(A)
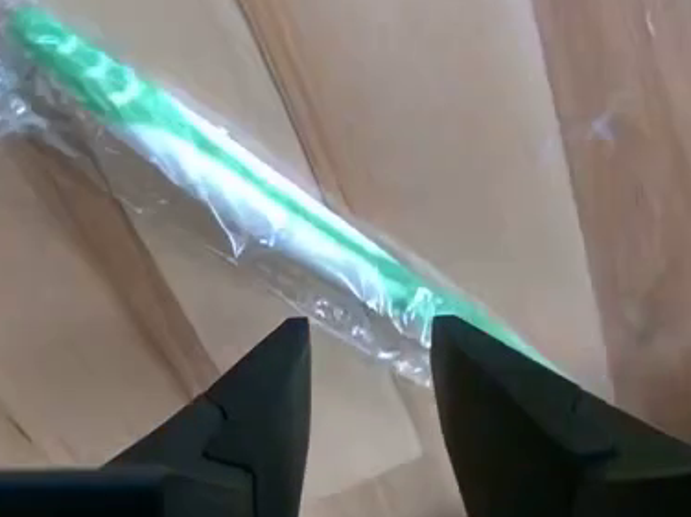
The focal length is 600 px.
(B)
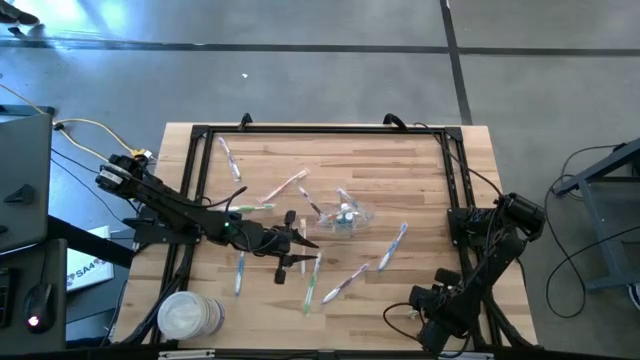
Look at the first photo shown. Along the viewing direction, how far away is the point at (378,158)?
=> 0.128 m, roughly.
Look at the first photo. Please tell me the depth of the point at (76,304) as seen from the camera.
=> Roughly 0.127 m from the viewpoint.
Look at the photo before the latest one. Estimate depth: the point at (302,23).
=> Roughly 0.112 m.
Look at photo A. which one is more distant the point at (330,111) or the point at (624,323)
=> The farther one is the point at (624,323).
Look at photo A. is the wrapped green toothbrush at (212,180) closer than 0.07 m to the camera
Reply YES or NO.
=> NO
